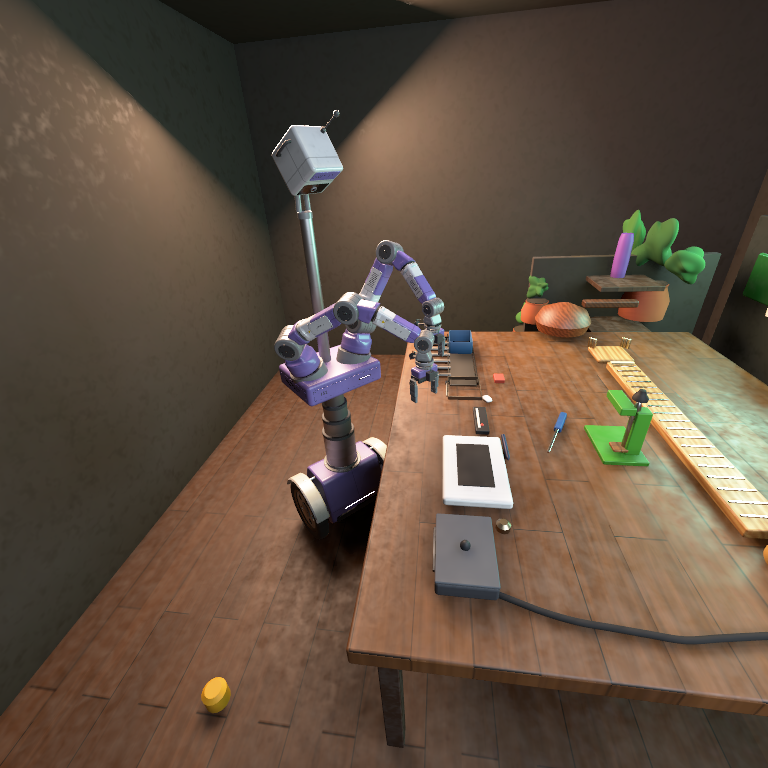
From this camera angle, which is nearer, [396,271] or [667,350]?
[667,350]

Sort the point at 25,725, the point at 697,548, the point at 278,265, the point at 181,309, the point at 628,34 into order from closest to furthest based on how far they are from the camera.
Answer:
the point at 697,548
the point at 25,725
the point at 181,309
the point at 628,34
the point at 278,265

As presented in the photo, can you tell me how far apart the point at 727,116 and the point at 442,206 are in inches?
81.48

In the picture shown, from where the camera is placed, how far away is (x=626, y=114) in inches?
109.94

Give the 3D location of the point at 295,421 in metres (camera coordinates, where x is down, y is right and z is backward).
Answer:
(0.298, -0.704, -3.024)

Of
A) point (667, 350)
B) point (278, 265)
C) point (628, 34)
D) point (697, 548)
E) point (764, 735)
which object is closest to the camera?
point (697, 548)

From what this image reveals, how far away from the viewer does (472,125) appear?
2.948 m

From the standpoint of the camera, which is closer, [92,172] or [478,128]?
[92,172]

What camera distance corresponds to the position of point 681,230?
3.107 m

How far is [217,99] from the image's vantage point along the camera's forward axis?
106.63 inches

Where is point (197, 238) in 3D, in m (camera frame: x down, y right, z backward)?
(-0.964, -1.235, -2.517)

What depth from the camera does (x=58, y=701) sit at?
4.776 ft

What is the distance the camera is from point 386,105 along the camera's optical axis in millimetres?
2959

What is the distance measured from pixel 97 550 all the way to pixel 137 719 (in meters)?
0.766

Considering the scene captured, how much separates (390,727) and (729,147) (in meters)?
4.127

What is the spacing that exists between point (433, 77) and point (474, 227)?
1119 mm

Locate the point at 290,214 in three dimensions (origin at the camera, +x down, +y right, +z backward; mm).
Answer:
(-1540, -850, -3454)

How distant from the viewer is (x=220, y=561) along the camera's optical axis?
6.404ft

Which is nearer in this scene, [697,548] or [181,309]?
[697,548]

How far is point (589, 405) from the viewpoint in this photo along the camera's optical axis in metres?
1.681

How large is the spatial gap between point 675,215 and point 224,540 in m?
4.025

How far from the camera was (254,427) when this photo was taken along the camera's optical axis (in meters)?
2.982

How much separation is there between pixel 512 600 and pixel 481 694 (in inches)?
30.38
